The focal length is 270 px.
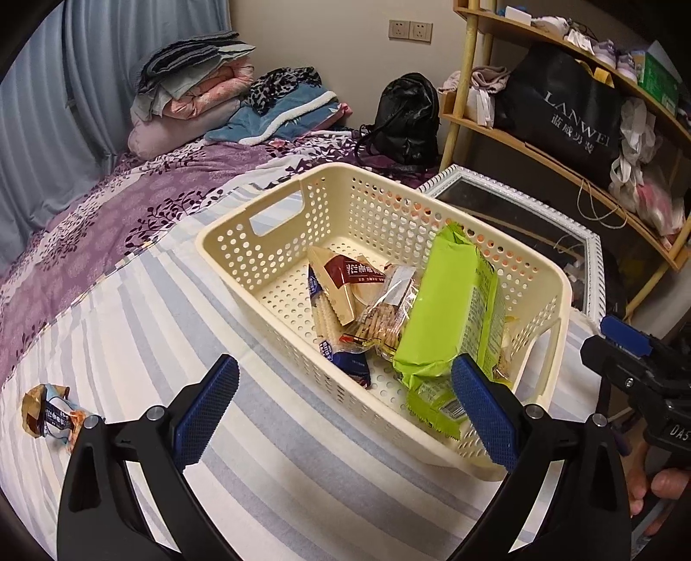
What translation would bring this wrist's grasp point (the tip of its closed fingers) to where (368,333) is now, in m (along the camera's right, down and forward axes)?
(0.020, 0.005, 0.071)

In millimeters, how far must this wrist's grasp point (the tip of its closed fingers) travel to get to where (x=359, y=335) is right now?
74

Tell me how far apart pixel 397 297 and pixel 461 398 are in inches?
4.47

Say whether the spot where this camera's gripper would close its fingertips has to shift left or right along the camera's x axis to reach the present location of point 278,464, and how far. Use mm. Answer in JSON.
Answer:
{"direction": "left", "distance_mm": 52}

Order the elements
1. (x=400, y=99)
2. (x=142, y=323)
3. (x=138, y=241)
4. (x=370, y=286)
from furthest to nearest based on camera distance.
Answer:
(x=400, y=99) → (x=138, y=241) → (x=142, y=323) → (x=370, y=286)

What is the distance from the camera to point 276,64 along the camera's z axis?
100.3 cm

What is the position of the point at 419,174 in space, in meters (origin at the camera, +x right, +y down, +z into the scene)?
(0.227, -0.317, 0.711)

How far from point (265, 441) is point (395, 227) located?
0.817 ft

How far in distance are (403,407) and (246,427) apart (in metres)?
0.14

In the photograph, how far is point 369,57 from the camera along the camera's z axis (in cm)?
76.7

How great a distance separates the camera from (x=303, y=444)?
0.19 m

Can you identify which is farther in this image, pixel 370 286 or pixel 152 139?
pixel 152 139

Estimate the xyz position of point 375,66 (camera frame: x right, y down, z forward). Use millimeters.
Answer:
(130, -854, 785)

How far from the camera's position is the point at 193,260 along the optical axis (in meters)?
0.36

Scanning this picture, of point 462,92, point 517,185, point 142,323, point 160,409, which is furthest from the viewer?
point 517,185

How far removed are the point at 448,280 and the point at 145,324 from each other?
345mm

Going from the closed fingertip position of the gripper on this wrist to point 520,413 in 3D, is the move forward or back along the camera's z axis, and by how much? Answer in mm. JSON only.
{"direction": "back", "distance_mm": 67}

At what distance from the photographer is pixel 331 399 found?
0.21 meters

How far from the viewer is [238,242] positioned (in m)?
0.24

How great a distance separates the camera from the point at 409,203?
26.1 cm

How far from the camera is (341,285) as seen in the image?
0.703 ft

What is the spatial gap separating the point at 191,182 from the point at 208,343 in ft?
2.23

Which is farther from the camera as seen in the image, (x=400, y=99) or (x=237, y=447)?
(x=400, y=99)

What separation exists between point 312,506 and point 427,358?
0.15 m

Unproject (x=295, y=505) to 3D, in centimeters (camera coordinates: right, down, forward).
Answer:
(-3.7, 17.5, 15.1)

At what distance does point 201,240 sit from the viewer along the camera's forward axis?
0.661 ft

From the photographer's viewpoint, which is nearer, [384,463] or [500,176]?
[384,463]
